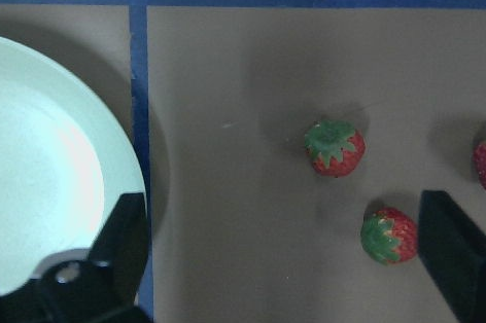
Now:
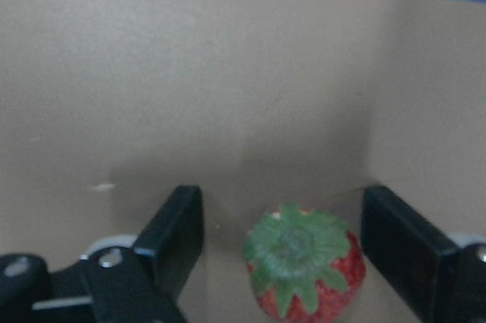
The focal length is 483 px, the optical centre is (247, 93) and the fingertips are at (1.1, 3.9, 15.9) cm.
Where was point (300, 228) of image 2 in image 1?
[330, 128]
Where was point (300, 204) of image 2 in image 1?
[329, 120]
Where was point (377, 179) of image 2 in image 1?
[366, 104]
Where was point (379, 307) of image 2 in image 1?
[377, 173]
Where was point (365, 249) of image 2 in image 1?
[365, 136]
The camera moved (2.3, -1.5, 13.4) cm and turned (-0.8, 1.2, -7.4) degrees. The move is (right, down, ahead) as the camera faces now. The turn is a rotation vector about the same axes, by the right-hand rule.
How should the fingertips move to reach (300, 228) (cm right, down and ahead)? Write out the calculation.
Same point in image 1: (330, 128)
Lens distortion: small
With the camera's turn undone = (330, 128) rotated by (0.8, -1.2, 7.4) degrees = (315, 131)
Disparity in y = 131 - 228 = -97 px
Pixels from centre = 131 - 93 = 38 px
Depth = (focal length · move down - pixels from centre · move ahead) / disparity = (483 · (-1.5) - 38 · 13.4) / (-97) = (-724.5 - 509.2) / (-97) = -1233.7 / (-97) = 12.7 cm
Right of the camera = (x - centre x) · depth / focal length = (300 - 247) · 12.7 / 483 = 1.4 cm
Down from the camera = (y - centre y) · depth / focal length = (228 - 93) · 12.7 / 483 = 3.5 cm
From the fingertips = (right, down, depth) - fingertips = (1.4, 3.5, 12.7) - (1.1, 3.9, 15.9) = (0.3, -0.4, -3.2) cm
Between the fingers? maybe
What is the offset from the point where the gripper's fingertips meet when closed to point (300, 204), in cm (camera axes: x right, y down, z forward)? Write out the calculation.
Same point in image 1: (329, 120)
Lens distortion: small
With the camera's turn undone = (329, 120) rotated by (0.8, -1.2, 7.4) degrees = (315, 123)
Disparity in y = 123 - 204 = -81 px
Pixels from centre = 123 - 93 = 30 px
Depth = (focal length · move down - pixels from centre · move ahead) / disparity = (483 · (-1.5) - 30 · 13.4) / (-81) = (-724.5 - 402) / (-81) = -1126.5 / (-81) = 13.9 cm
Right of the camera = (x - centre x) · depth / focal length = (300 - 247) · 13.9 / 483 = 1.5 cm
Down from the camera = (y - centre y) · depth / focal length = (204 - 93) · 13.9 / 483 = 3.2 cm
From the fingertips = (right, down, depth) - fingertips = (1.5, 3.2, 13.9) - (1.1, 3.9, 15.9) = (0.4, -0.7, -2.0) cm
Between the fingers? maybe
